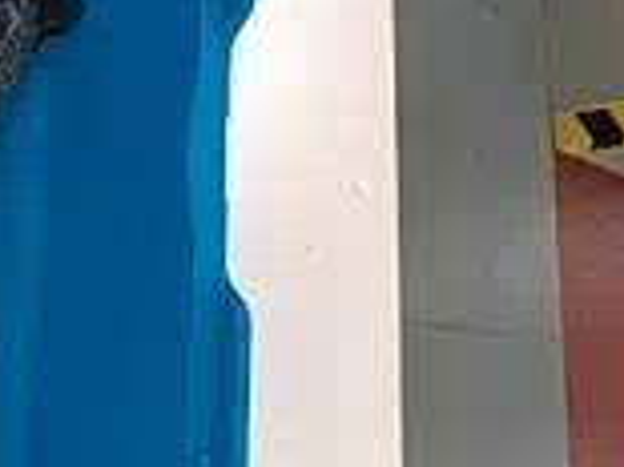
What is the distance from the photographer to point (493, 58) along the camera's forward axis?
7.035 feet

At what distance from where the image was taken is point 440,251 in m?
1.869

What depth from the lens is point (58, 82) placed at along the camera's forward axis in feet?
0.900

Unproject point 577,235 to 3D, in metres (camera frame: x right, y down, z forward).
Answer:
(0.685, 0.001, 2.396)

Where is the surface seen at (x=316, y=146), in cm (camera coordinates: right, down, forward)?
(0.1, -3.9, 39.6)

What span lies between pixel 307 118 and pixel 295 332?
0.095 metres

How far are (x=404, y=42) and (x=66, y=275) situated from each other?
1672 millimetres

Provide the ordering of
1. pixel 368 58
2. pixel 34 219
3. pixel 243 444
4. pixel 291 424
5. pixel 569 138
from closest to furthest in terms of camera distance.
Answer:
1. pixel 243 444
2. pixel 34 219
3. pixel 291 424
4. pixel 368 58
5. pixel 569 138

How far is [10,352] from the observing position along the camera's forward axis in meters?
0.260

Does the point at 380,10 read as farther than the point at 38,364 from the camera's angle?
Yes

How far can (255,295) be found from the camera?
1.172 feet

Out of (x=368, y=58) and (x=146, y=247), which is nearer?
(x=146, y=247)

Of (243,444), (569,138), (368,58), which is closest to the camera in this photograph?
(243,444)

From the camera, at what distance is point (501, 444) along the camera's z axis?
197.1 centimetres

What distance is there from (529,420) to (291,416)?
1.811 m

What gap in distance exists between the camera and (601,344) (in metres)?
2.432

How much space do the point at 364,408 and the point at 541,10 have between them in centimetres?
217.3

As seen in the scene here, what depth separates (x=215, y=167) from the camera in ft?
0.825

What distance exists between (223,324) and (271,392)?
125mm

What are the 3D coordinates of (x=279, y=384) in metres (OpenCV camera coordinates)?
(-0.015, 0.062, 0.364)

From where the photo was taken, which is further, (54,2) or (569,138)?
(569,138)

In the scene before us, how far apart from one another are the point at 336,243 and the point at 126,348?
6.67 inches

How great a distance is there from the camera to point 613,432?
2.423m
